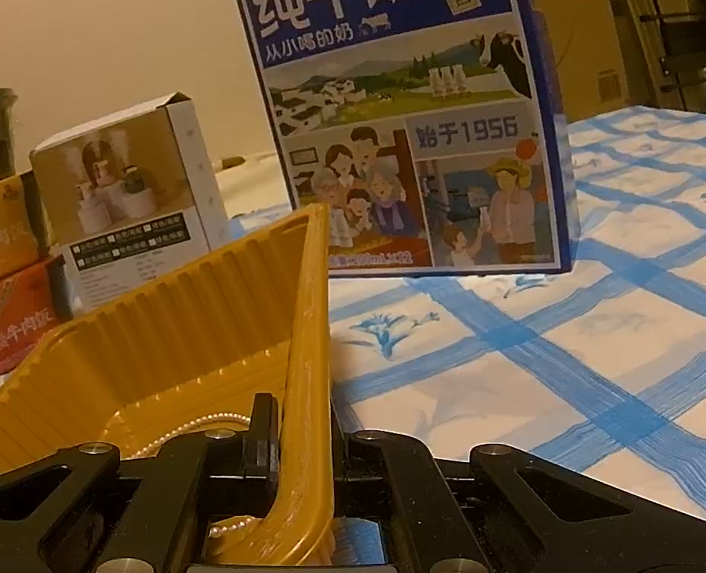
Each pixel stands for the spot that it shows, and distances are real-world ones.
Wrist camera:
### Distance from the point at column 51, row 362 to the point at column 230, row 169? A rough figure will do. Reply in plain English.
~0.97 meters

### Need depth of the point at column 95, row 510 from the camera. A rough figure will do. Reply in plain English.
Its depth is about 0.07 meters.

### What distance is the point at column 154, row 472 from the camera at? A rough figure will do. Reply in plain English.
0.08 meters from the camera.

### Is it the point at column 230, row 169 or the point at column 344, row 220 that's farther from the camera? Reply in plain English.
The point at column 230, row 169 is the more distant one.

